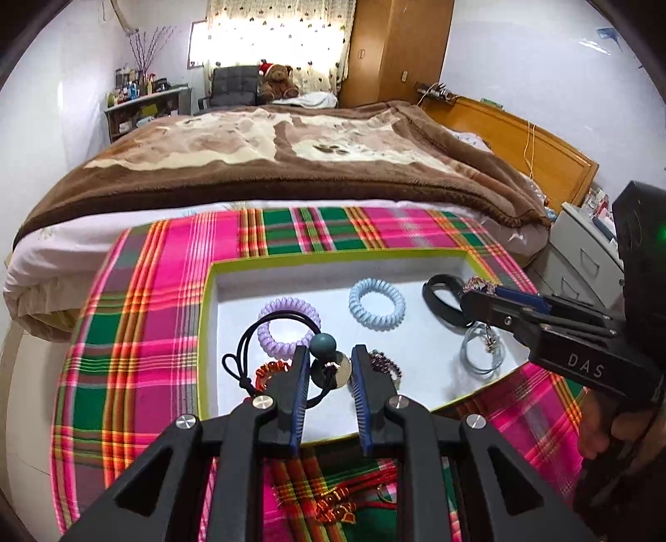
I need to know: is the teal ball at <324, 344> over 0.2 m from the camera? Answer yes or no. no
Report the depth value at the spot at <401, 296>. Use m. 0.235 m
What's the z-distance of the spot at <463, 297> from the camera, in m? 0.153 m
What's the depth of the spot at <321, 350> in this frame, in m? 0.115 m
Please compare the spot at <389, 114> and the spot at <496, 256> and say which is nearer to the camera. the spot at <496, 256>
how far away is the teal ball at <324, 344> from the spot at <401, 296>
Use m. 0.139 m
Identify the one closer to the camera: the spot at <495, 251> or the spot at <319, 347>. the spot at <319, 347>
